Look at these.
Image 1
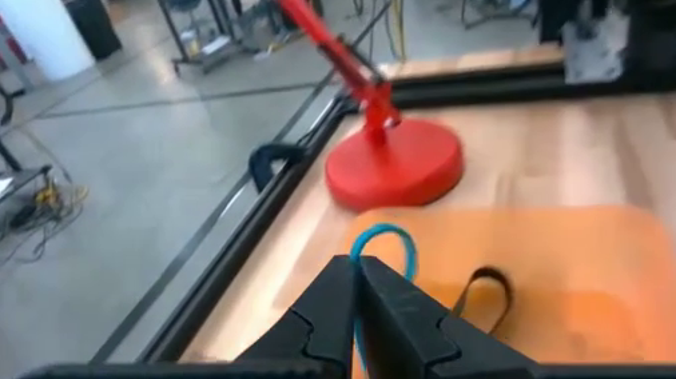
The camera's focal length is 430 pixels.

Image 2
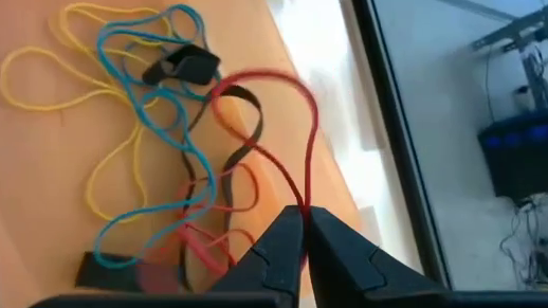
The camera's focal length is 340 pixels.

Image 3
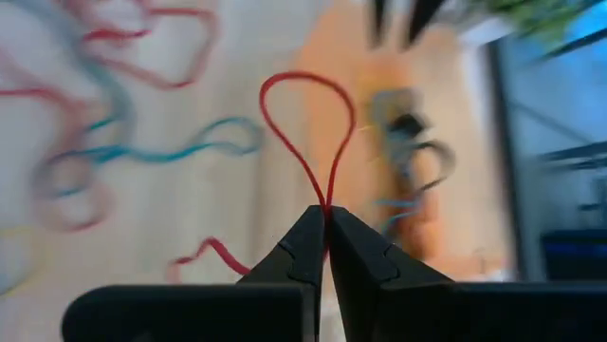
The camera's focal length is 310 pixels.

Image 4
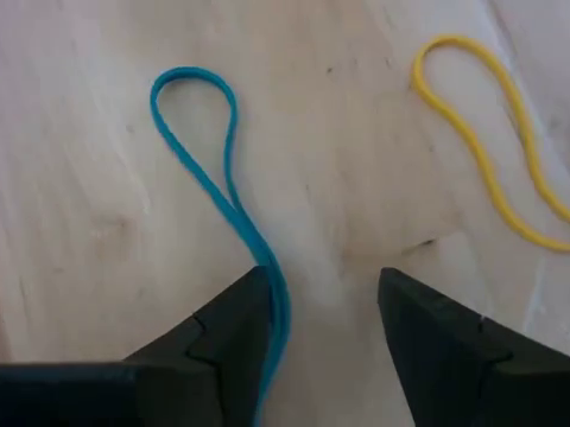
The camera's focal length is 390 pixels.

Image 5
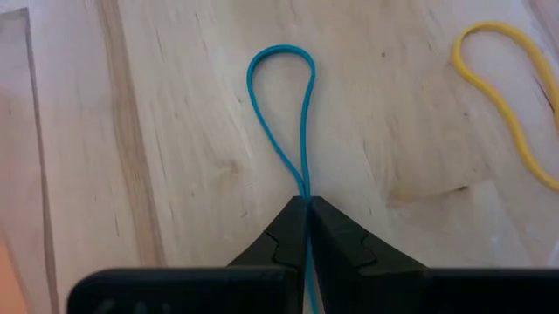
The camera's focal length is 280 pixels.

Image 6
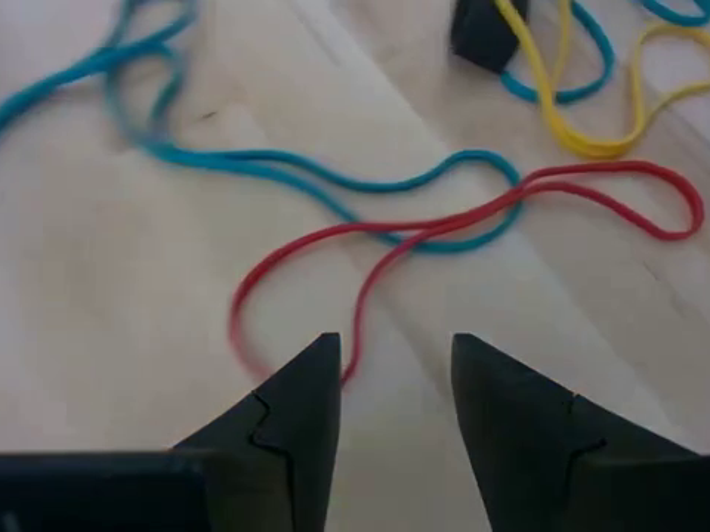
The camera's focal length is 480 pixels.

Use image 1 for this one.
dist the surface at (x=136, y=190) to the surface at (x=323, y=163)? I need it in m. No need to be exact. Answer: 2.33 metres
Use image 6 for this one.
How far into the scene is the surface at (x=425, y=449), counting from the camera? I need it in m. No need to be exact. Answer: 0.12 metres
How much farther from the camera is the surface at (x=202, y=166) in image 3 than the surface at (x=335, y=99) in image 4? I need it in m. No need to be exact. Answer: 0.11 metres
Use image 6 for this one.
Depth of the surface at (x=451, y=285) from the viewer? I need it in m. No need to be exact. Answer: 0.13 metres
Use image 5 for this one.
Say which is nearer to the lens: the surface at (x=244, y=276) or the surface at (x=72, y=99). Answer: the surface at (x=244, y=276)
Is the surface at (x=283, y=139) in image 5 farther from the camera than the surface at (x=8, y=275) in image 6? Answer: no
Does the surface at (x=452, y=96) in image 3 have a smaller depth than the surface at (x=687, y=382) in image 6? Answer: no
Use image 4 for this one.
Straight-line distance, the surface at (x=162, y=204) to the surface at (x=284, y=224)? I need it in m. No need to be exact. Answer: 0.04 metres
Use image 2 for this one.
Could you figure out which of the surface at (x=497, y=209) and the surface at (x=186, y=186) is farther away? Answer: the surface at (x=497, y=209)
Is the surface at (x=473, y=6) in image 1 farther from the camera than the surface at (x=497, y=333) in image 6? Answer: yes
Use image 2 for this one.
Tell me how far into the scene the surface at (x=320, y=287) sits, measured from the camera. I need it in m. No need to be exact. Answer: 0.09 metres
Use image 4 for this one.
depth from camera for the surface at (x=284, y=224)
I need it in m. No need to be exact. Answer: 0.12 metres
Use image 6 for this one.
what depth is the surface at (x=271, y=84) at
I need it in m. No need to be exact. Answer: 0.16 metres
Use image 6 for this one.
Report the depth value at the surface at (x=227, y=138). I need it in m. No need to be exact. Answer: 0.15 metres
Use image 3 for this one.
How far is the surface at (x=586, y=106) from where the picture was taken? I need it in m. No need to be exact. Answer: 3.31 metres
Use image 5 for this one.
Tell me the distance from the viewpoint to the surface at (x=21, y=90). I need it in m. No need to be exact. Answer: 0.11 metres
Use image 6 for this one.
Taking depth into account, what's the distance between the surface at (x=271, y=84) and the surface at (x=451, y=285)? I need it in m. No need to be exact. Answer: 0.09 metres
